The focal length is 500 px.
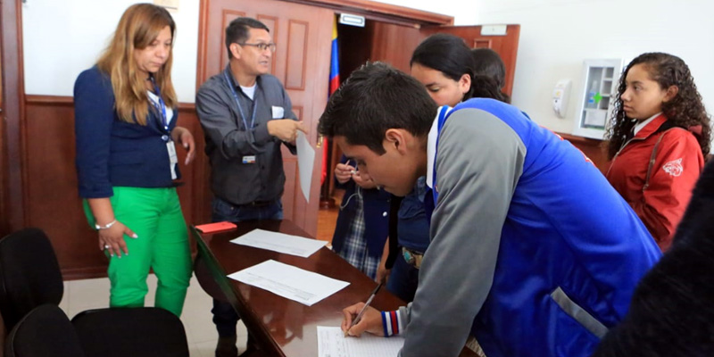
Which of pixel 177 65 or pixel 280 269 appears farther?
pixel 177 65

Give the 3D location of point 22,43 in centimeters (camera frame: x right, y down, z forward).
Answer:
(-185, -75, 275)

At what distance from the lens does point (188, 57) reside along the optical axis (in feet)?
10.6

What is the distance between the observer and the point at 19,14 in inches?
106

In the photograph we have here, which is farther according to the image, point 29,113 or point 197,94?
point 29,113

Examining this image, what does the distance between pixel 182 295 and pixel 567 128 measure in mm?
2707

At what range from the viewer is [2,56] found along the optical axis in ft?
8.78

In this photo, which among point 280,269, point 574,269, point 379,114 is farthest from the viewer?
point 280,269

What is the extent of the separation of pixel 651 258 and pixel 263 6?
3160mm

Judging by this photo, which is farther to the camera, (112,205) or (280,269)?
(112,205)

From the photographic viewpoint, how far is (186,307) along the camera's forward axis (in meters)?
2.83

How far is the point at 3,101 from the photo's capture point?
8.89 ft

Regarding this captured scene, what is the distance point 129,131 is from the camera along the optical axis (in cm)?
190

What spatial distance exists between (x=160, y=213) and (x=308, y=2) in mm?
2178

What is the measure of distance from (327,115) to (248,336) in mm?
1617

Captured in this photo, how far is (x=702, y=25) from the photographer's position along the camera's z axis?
2.66 m

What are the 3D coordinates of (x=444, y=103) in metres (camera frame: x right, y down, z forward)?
(0.31, -0.27, 1.79)

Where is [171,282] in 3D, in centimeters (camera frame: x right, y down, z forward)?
(-77, 43, 207)

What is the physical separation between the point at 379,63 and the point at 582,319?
2.25 feet

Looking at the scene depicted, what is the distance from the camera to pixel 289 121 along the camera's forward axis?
2113 millimetres

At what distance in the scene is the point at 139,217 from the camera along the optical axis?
191 centimetres

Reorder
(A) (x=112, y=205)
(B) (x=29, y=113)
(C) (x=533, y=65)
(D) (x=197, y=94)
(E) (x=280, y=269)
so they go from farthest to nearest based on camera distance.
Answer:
(C) (x=533, y=65) > (B) (x=29, y=113) > (D) (x=197, y=94) > (A) (x=112, y=205) > (E) (x=280, y=269)

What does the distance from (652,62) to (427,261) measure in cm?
170
